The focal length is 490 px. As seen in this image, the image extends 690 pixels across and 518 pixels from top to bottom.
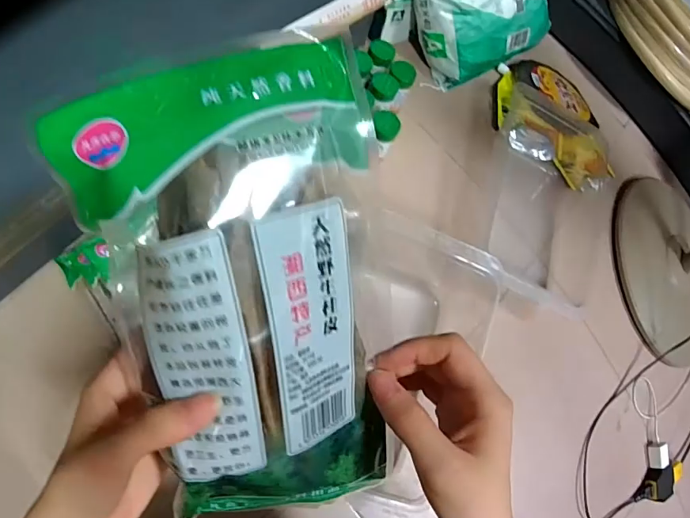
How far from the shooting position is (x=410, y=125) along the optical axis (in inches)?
32.82

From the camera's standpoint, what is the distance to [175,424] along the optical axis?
0.577ft

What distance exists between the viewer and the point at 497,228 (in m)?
0.793

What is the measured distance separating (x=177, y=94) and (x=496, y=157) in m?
0.773

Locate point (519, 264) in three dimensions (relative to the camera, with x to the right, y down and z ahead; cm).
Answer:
(29.3, 0.5, 77.6)

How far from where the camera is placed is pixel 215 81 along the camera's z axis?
0.565ft

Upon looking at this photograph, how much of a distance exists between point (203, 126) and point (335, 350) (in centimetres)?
10.9

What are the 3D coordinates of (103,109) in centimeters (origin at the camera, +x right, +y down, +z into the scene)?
(-8.7, -5.8, 16.1)

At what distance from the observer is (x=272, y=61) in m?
0.181

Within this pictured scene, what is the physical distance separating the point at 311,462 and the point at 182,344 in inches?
3.68

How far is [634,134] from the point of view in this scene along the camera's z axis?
3.211 feet

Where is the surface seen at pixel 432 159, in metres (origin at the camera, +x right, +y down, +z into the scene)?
(0.156, -0.167, 0.816)

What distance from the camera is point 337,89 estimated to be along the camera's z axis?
0.193 metres

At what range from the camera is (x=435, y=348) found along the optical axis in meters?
0.229

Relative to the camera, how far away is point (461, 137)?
848 millimetres
